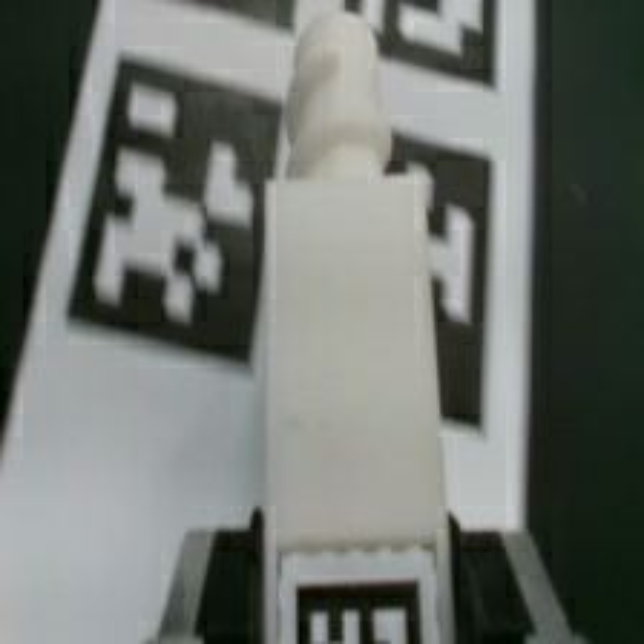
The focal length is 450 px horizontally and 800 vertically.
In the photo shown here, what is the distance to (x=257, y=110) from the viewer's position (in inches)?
5.19

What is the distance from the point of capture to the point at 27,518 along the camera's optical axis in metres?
0.11

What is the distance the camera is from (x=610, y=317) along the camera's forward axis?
12.8 centimetres

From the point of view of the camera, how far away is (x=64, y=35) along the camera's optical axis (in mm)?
132

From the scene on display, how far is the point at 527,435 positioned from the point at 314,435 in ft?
0.25

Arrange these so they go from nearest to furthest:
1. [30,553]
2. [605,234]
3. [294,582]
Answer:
[294,582]
[30,553]
[605,234]

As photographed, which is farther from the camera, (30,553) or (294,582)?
(30,553)

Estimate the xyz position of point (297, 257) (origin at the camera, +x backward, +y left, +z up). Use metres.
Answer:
(-0.073, 0.005, 0.005)

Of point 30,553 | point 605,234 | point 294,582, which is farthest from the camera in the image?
point 605,234

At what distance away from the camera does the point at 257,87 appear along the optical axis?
13.3 cm

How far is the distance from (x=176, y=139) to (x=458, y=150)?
8.1cm

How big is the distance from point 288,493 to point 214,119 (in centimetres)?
8.2

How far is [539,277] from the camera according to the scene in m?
0.13

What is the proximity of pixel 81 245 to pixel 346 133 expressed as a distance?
3.19 inches

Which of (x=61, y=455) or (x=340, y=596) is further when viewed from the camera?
(x=61, y=455)

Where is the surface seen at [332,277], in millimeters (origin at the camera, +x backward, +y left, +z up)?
(-73, -1, 4)

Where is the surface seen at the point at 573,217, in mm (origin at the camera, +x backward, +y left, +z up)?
(-132, -72, 16)

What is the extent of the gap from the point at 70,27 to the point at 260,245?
0.07 m

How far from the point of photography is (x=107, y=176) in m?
0.13

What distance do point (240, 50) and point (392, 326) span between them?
0.281 ft

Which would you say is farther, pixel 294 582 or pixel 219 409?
pixel 219 409

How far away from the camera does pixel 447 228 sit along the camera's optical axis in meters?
0.13

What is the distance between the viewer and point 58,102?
0.13 metres
